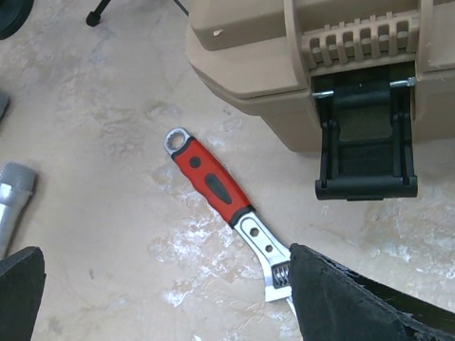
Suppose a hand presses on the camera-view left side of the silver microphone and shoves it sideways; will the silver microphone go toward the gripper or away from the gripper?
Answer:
Toward the gripper
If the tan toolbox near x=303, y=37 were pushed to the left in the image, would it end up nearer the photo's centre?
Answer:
Yes
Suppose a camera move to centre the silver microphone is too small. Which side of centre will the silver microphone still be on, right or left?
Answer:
Left
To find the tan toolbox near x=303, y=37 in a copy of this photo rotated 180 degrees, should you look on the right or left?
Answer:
Left
